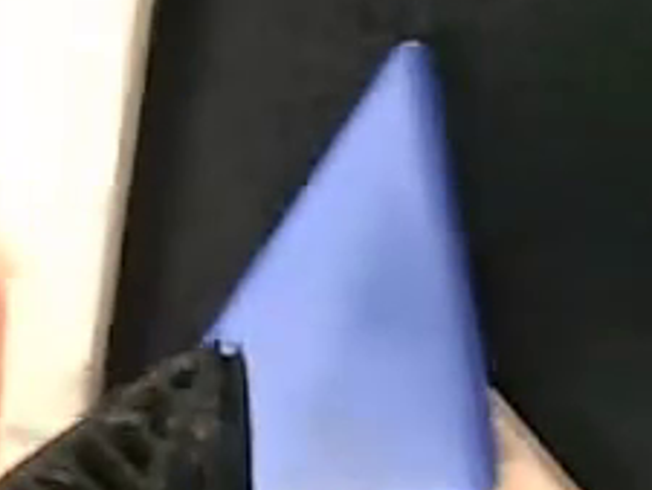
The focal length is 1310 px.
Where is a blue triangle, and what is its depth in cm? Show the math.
Pixel: (349, 317)
Opposite edges: (228, 308), (465, 267)
Size in the image = sqrt((465 - 228)^2 + (308 - 267)^2) = 241 px
Real size: about 2.6 cm
Depth = focal length * real size / size in the image = 1310 * 2.6 / 241 = 14.1 cm
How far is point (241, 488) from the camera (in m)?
0.126
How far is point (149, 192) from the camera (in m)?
0.144
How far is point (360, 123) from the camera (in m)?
0.137
